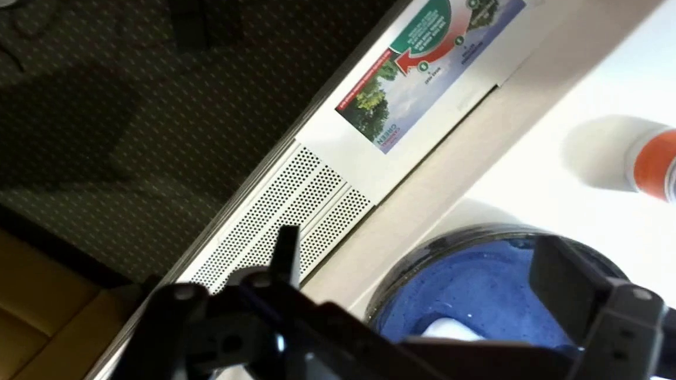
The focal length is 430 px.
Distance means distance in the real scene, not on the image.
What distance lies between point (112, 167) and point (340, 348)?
4.012 feet

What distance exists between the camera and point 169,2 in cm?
98.5

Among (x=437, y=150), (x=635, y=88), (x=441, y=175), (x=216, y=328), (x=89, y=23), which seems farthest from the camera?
(x=89, y=23)

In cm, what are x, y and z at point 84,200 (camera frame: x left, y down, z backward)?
(68.6, 2.9, -117.5)

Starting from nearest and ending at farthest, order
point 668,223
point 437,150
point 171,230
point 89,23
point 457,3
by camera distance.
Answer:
point 668,223, point 457,3, point 437,150, point 89,23, point 171,230

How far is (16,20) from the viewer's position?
1.04 meters

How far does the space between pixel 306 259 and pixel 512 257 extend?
0.879 feet

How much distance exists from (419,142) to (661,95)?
226 millimetres

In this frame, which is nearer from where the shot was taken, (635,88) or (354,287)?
(635,88)

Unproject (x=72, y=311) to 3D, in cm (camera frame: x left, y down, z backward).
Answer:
(62.4, 28.6, -101.6)

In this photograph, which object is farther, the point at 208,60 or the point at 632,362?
the point at 208,60

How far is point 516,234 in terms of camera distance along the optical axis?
29.6 cm

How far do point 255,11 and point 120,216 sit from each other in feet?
2.16

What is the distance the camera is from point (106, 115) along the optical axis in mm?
1105

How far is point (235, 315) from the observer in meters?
0.11

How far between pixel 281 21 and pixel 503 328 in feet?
2.97

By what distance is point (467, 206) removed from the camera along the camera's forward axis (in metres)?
0.31

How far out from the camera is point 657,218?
1.027 ft

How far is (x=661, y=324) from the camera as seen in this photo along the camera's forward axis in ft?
0.33

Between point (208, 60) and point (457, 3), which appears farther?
point (208, 60)

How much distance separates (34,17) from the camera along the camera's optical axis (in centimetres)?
103.8

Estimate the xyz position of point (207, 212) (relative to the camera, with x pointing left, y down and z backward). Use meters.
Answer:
(0.359, 0.063, -1.186)
